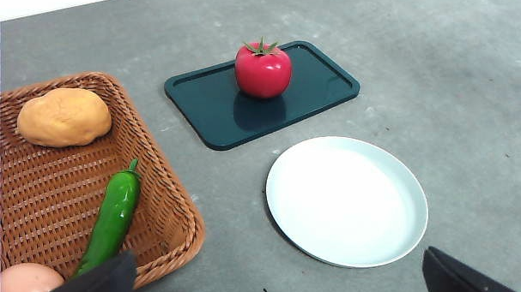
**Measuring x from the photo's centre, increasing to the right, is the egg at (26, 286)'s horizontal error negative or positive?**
Negative

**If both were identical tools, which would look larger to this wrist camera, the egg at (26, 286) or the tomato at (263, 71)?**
The egg

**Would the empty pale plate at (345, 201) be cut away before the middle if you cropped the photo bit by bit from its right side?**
Yes

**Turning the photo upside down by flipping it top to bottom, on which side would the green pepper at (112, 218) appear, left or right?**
Left

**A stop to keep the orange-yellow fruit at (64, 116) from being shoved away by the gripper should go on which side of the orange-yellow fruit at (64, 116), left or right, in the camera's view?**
Left

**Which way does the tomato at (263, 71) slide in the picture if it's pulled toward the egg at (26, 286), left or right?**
Left

